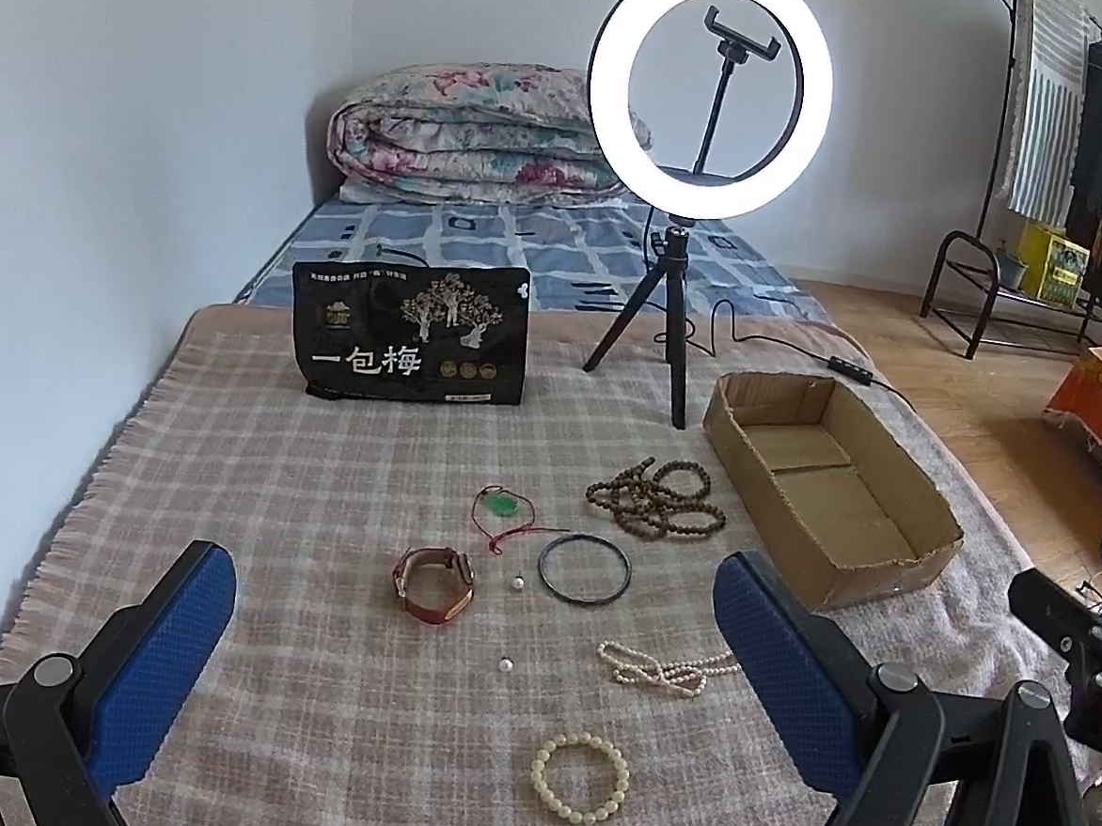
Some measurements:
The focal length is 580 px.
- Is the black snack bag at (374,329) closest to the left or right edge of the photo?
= left
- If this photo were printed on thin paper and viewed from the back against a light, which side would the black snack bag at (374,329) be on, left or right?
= right
